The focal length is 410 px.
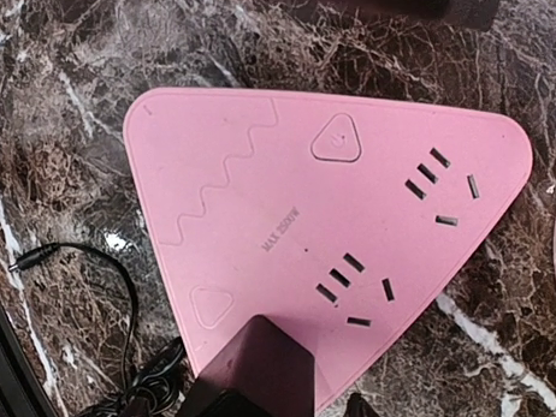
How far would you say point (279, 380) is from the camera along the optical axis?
9.3 cm

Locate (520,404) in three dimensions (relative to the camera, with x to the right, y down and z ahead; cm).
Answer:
(10.2, 8.0, 13.8)

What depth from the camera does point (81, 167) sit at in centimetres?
18.8

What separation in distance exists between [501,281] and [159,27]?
0.621 ft

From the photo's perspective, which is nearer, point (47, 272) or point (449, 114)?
point (449, 114)

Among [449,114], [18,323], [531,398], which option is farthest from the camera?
[18,323]

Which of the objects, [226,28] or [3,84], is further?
[3,84]

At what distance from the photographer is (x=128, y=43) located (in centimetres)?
18.5

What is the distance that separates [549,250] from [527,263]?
1.1cm

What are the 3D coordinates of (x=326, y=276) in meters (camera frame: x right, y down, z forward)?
(0.015, 0.021, 0.123)

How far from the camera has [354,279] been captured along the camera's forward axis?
12.2cm

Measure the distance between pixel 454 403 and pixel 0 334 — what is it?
24.2 cm

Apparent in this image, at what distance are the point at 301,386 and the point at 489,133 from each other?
92 millimetres

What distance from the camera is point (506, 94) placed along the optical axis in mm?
146

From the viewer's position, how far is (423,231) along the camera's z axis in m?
0.120

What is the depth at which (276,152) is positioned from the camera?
0.123 m

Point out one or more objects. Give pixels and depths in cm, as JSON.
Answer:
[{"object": "pink triangular socket", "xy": [330, 220], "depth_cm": 12.2}, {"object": "black plug", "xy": [240, 412], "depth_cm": 7.7}]

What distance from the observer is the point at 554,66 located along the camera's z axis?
5.53 inches
